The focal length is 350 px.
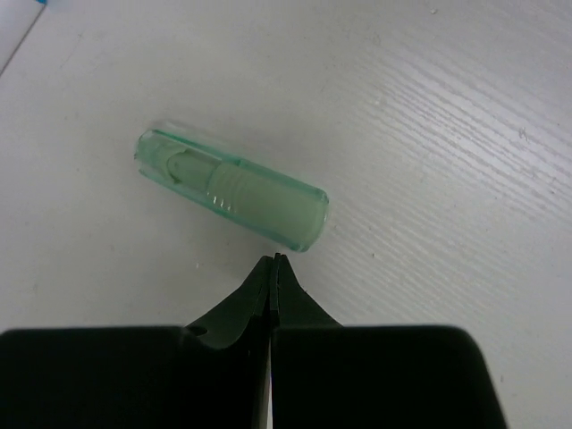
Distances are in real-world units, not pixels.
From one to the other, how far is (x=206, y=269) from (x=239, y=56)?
94mm

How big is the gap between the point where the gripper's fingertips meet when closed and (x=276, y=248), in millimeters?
11

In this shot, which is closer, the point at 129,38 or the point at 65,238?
the point at 129,38

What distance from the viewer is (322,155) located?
0.147 m

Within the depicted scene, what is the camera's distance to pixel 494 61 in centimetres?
13.1

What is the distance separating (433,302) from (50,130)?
0.190 meters

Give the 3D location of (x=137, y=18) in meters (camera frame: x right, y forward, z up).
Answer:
(-0.063, 0.145, 0.083)

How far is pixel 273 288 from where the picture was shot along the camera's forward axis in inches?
4.11

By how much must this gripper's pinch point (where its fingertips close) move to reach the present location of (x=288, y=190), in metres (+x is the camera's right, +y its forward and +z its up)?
(0.005, 0.001, 0.030)

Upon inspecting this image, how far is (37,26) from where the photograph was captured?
0.152 m

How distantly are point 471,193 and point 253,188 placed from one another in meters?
0.089

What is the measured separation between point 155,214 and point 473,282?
14.4cm

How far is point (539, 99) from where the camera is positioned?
132mm

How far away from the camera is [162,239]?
165 millimetres

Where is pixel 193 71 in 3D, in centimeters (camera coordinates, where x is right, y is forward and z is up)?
(-3.9, 14.7, 6.1)

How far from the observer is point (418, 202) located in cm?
14.6

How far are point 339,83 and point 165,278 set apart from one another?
0.387ft

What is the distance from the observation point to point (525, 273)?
14.6 centimetres

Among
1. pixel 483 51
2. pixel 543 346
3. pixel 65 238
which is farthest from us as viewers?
pixel 65 238

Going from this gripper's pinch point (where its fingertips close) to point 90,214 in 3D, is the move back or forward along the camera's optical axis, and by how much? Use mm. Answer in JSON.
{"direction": "forward", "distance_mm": 19}

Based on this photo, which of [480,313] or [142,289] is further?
[142,289]

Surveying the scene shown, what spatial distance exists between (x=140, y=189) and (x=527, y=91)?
0.164 metres

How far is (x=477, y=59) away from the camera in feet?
0.432

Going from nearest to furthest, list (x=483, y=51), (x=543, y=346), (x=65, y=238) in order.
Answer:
(x=483, y=51) → (x=543, y=346) → (x=65, y=238)

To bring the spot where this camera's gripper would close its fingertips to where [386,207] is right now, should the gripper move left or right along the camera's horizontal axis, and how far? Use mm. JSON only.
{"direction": "right", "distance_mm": 47}

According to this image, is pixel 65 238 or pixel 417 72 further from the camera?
pixel 65 238

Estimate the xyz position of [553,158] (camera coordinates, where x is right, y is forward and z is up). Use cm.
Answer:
(10.3, 13.5, 2.3)
